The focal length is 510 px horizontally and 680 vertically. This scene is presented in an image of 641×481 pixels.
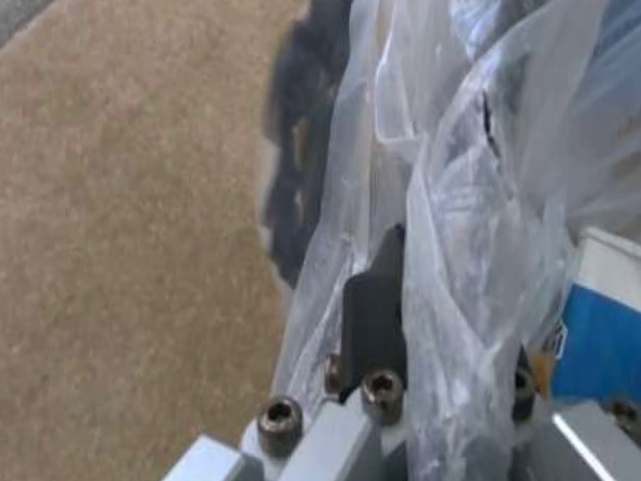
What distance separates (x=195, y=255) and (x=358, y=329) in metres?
0.359

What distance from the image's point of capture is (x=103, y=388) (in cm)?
39.6

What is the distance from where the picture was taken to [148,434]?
15.18 inches

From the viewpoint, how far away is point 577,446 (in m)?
0.078

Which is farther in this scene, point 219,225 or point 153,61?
point 153,61

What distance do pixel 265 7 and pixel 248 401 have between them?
1.164 feet

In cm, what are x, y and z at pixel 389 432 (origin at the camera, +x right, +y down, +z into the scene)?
(1.4, 2.8, 9.7)

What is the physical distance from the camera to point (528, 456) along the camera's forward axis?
3.67 inches

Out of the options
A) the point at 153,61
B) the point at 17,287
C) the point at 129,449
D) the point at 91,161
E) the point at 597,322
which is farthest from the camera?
the point at 153,61

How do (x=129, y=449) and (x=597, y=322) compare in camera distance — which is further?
(x=129, y=449)

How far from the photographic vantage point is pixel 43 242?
43.9 cm

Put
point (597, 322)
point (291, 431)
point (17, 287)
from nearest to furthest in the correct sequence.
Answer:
1. point (291, 431)
2. point (597, 322)
3. point (17, 287)

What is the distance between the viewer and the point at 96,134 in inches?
19.42

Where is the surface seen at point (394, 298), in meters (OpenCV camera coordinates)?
(0.018, 0.010, 0.119)

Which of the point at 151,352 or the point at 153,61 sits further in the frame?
the point at 153,61

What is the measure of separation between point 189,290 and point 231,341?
5.0 centimetres

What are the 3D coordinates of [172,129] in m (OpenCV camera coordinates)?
(-0.139, -0.079, 0.509)

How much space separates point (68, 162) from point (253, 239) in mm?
170

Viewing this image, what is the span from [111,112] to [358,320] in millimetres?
451

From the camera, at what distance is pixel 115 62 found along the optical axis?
53.4cm

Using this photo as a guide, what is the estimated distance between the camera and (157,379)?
404mm

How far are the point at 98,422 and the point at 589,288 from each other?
1.102 ft

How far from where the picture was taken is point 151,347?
41.5cm
